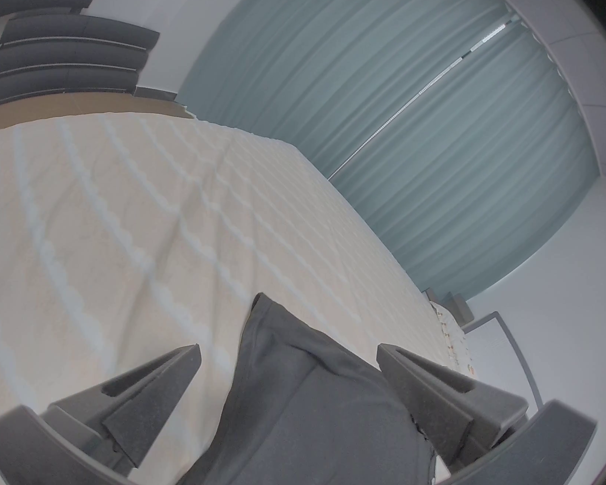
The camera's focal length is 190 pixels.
Input: nearer the camera? the spot at <401, 304> or the spot at <374, 368>
Output: the spot at <374, 368>
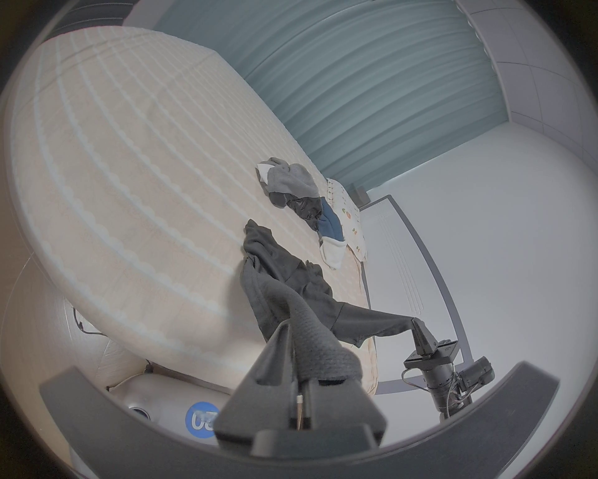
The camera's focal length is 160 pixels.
Input: nearer the camera? the spot at <167, 341> or the spot at <430, 310>
Output: the spot at <167, 341>
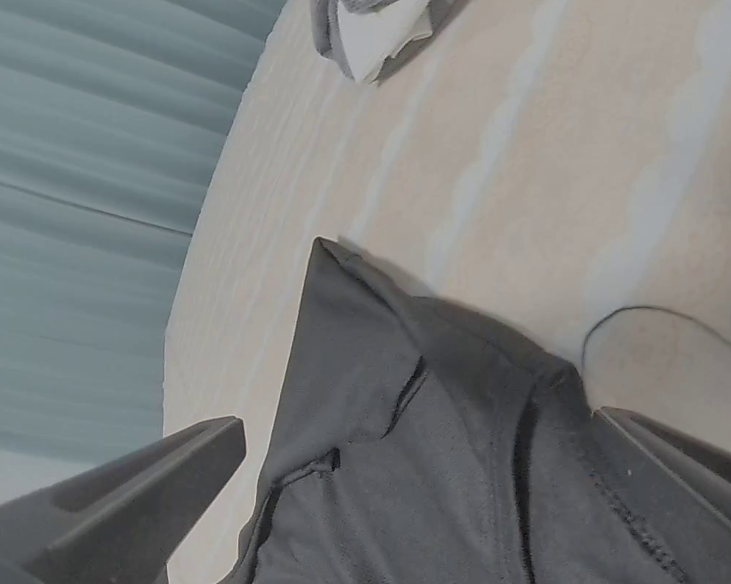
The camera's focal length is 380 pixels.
Input: nearer the camera? the spot at <176, 56> or the spot at <622, 125>
Output: the spot at <622, 125>
